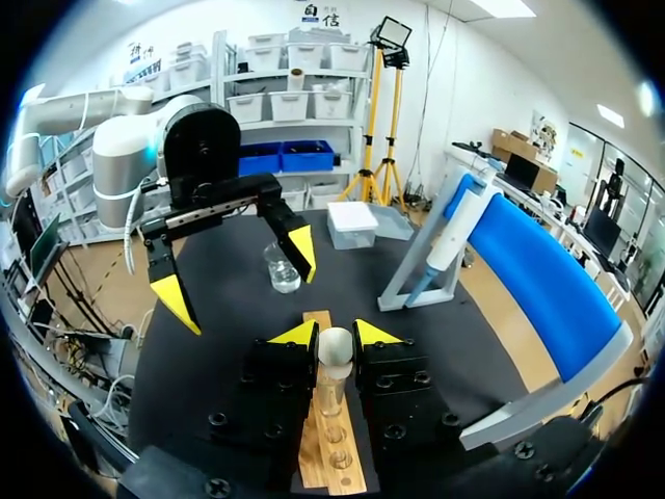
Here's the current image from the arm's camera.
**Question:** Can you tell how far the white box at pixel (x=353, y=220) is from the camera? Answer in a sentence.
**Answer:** Seen from the camera, the white box at pixel (x=353, y=220) lies at a depth of 52.4 cm.

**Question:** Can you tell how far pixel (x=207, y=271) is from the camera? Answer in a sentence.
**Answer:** Seen from the camera, pixel (x=207, y=271) lies at a depth of 44.5 cm.

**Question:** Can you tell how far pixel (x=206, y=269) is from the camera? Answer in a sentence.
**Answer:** Seen from the camera, pixel (x=206, y=269) lies at a depth of 44.9 cm.

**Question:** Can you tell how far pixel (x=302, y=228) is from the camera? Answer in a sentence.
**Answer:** Seen from the camera, pixel (x=302, y=228) lies at a depth of 17.0 cm.

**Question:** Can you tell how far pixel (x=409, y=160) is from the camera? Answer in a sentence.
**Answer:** Seen from the camera, pixel (x=409, y=160) lies at a depth of 236.5 cm.

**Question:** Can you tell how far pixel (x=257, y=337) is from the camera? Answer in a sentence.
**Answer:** Seen from the camera, pixel (x=257, y=337) lies at a depth of 33.3 cm.

